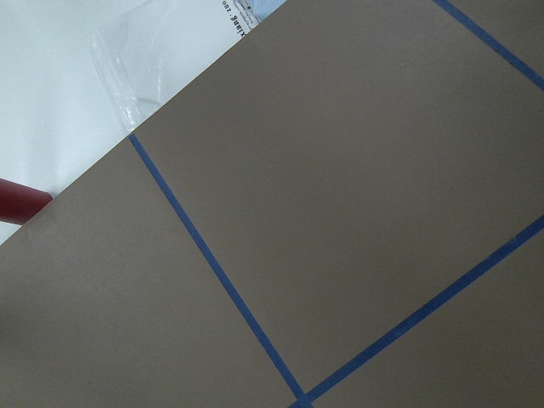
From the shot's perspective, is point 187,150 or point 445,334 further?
point 187,150

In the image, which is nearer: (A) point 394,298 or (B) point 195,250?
(A) point 394,298

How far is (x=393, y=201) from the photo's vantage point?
1.406 feet

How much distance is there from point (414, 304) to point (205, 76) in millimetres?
380

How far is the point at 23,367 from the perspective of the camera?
50.8 centimetres

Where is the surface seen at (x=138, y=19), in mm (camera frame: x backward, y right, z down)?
(-709, -239, -335)

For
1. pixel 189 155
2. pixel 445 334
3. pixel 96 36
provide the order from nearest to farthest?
pixel 445 334 < pixel 189 155 < pixel 96 36

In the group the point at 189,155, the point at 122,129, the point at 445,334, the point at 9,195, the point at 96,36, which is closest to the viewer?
the point at 445,334

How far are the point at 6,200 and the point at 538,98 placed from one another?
703 mm

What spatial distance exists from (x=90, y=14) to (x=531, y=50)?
0.729m

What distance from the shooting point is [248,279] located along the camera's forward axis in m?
0.454

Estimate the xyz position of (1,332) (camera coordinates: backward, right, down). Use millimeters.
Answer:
(-528, -364, 170)

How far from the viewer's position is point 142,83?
26.74 inches

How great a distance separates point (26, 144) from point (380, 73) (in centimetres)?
63.4

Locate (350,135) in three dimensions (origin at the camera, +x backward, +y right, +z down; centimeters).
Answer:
(-45.7, 9.0, -8.2)

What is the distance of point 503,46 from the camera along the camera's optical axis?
0.432 m

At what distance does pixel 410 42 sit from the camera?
0.461m

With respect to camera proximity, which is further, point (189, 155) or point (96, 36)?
point (96, 36)

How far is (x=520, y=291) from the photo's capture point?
0.379m

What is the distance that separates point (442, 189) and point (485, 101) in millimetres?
108

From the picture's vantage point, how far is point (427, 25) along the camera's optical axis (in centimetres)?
46.0

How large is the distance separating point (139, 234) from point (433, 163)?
1.183 ft

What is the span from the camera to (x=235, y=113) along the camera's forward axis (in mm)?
503
